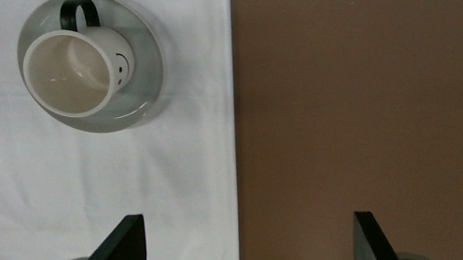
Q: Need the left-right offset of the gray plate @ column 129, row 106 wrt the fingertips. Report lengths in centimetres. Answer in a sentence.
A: Lining my fingers up with the gray plate @ column 129, row 106 takes a sideways move of 17.9 centimetres left.
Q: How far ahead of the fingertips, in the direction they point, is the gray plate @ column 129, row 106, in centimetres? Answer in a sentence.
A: Looking down the gripper's axis, the fingertips are behind the gray plate @ column 129, row 106 by 31.5 centimetres.
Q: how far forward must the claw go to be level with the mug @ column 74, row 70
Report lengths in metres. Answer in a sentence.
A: The approach-axis offset between the TCP and the mug @ column 74, row 70 is 0.301 metres.
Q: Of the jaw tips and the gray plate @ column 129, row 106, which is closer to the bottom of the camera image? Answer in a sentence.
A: The jaw tips are closer to the bottom edge than the gray plate @ column 129, row 106.
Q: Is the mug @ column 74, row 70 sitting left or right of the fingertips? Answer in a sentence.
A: The side of the gripper that the mug @ column 74, row 70 is on is the left.
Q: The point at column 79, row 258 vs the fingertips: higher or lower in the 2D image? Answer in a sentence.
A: The point at column 79, row 258 is lower in the 2D image.
